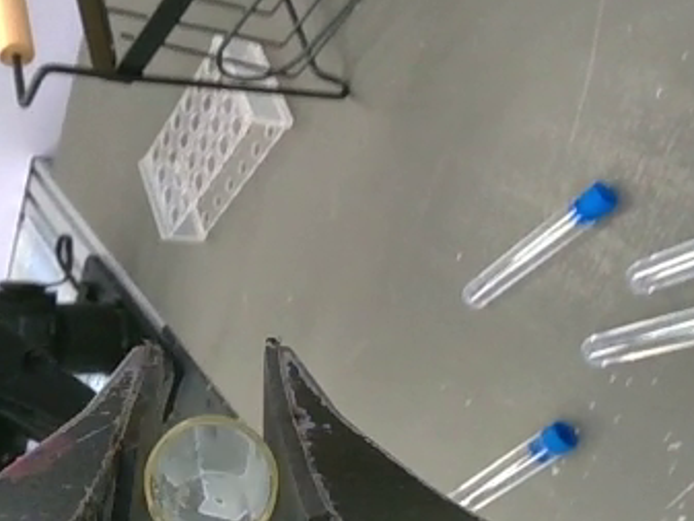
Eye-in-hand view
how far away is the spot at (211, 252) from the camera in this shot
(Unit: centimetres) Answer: About 59.5 cm.
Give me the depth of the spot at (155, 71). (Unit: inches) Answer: 26.5 in from the camera.
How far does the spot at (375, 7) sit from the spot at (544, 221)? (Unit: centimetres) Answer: Approximately 17.2 cm.
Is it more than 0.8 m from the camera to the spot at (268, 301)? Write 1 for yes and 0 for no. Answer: 0
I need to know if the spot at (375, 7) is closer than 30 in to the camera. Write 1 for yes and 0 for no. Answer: 1
